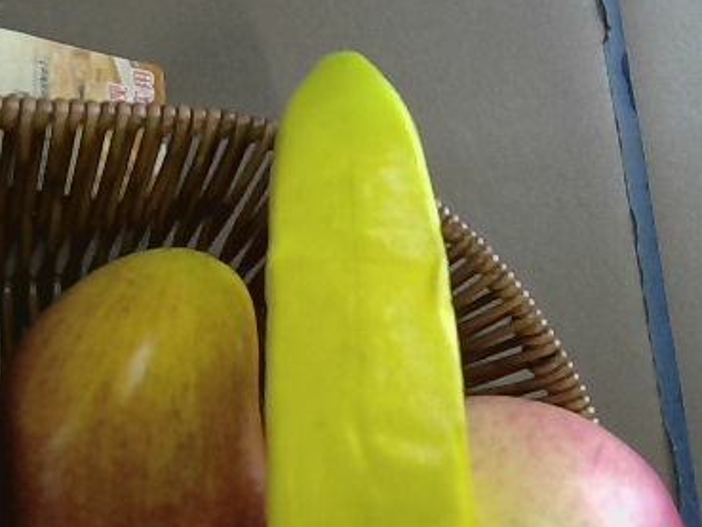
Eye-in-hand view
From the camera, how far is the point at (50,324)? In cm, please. 16.9
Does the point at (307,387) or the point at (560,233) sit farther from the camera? point at (560,233)
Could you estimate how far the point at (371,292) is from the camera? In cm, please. 13.5
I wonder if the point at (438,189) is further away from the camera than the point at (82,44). yes
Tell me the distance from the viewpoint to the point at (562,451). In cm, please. 17.1
